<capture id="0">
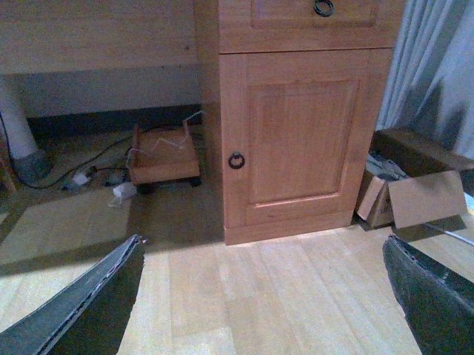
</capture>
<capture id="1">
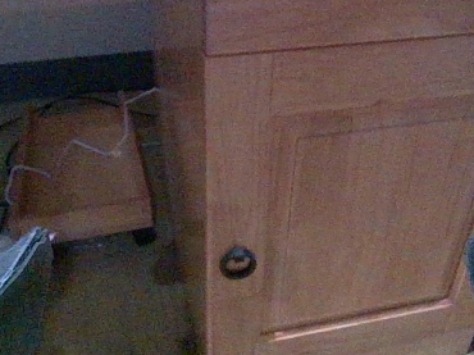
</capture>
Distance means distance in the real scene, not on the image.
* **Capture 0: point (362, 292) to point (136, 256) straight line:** 77.3 centimeters
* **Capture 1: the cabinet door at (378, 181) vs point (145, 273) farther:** point (145, 273)
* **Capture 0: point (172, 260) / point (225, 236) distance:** 16.3 centimeters
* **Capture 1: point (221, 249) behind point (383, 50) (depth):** 9.1 centimeters
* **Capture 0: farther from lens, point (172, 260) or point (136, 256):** point (172, 260)
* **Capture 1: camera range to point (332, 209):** 55.3 centimeters
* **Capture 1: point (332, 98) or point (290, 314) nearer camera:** point (332, 98)
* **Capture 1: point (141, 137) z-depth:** 104.2 centimeters
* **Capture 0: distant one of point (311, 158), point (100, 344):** point (311, 158)
